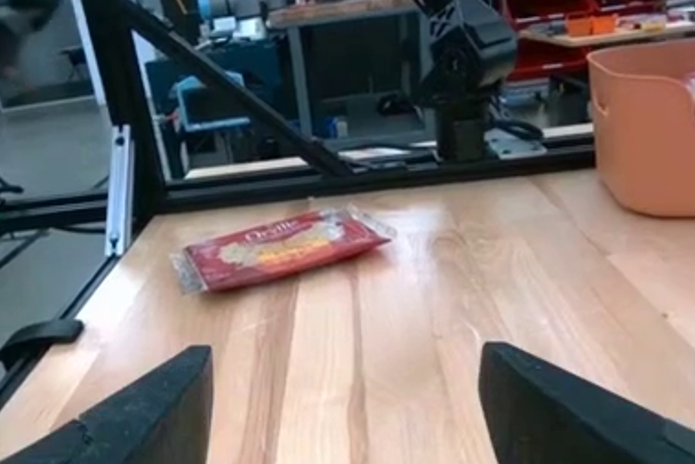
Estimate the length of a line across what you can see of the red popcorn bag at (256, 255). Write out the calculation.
True size: about 18.1 cm
Edges: (179, 276), (379, 222)
Size in the image = sqrt((379 - 179)^2 + (276 - 222)^2) = 207 px
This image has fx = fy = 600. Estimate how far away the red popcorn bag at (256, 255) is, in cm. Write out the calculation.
Depth = focal length * true size / size in the image = 600 * 18.1 / 207 = 52.5 cm
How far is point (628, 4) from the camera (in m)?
3.026
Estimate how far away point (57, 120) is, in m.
4.324
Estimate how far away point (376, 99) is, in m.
3.166
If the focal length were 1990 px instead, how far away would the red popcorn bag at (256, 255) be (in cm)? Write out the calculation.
Depth = focal length * true size / size in the image = 1990 * 18.1 / 207 = 174.0 cm
